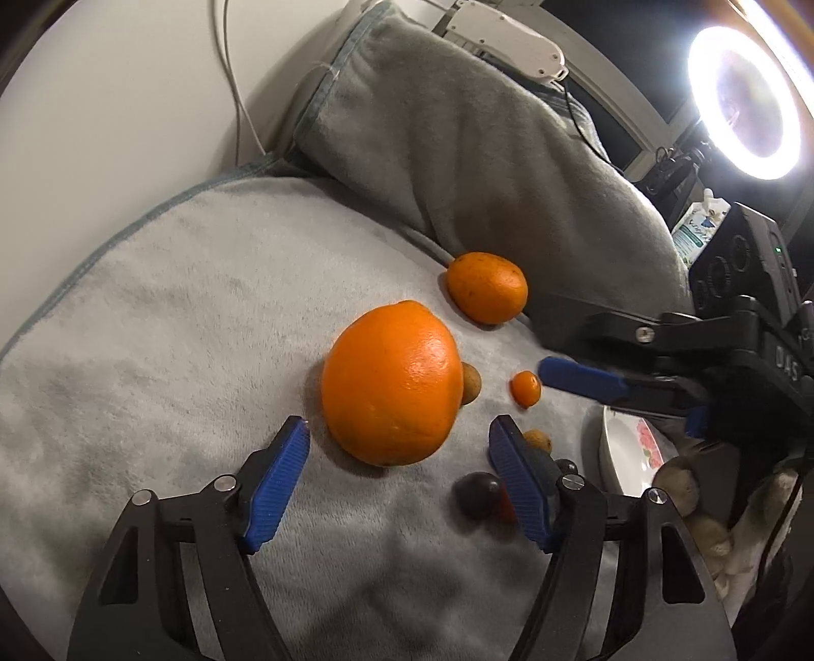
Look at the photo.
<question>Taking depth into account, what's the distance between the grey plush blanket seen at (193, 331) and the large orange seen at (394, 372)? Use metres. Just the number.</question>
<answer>0.102</answer>
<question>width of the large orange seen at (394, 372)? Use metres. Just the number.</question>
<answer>0.060</answer>
